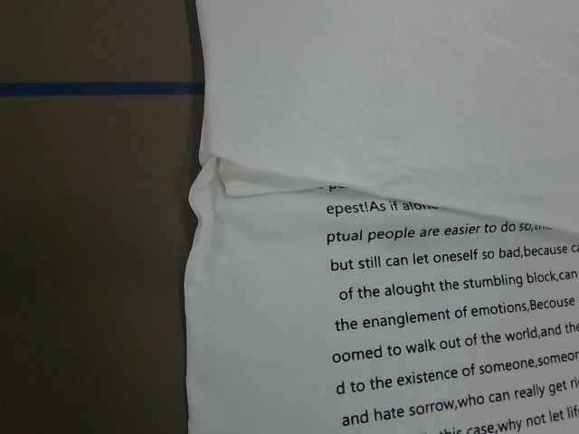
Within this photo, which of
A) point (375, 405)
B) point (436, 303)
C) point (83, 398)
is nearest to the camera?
point (83, 398)

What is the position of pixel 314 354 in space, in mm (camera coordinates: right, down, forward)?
(18, 99, 308)

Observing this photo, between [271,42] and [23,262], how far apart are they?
0.801ft

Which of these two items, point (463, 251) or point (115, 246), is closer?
point (115, 246)

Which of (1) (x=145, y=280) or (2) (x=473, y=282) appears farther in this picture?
(2) (x=473, y=282)

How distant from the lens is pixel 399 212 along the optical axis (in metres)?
0.34

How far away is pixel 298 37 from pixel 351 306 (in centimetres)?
22.1

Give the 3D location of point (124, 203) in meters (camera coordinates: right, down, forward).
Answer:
(-0.117, -0.011, 0.298)

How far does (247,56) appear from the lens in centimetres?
33.3

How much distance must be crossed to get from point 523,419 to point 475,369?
0.185 ft

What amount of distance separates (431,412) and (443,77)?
10.88 inches

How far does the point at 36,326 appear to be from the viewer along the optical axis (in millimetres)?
276

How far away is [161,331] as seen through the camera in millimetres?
291

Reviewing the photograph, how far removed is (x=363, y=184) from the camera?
335 millimetres

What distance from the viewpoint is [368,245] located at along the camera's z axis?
0.33 metres

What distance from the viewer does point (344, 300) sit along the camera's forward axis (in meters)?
0.32

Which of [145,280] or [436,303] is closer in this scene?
[145,280]

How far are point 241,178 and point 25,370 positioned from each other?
0.626 ft

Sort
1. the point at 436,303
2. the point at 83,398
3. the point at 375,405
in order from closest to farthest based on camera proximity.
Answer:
the point at 83,398, the point at 375,405, the point at 436,303

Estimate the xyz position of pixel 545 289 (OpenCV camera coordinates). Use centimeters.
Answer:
(21.6, 6.0, 35.5)

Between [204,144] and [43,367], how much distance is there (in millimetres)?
185

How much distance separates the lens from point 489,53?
38.0 centimetres

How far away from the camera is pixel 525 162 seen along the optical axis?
1.210 ft
